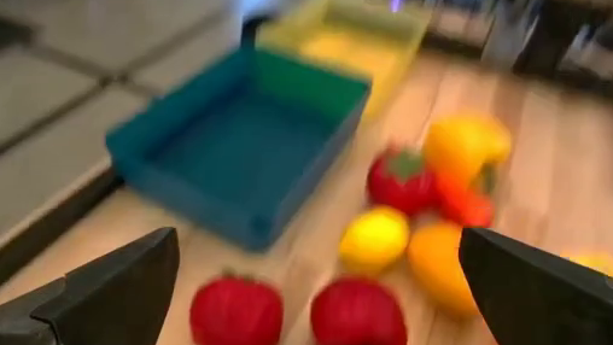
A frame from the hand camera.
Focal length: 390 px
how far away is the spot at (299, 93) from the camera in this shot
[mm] 525 millimeters
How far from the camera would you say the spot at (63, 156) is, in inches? 63.0 inches
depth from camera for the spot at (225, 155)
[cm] 45.0 centimeters
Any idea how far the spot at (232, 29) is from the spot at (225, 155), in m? 2.342 meters
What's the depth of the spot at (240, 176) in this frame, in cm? 42.7 centimeters
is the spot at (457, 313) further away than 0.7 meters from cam nope
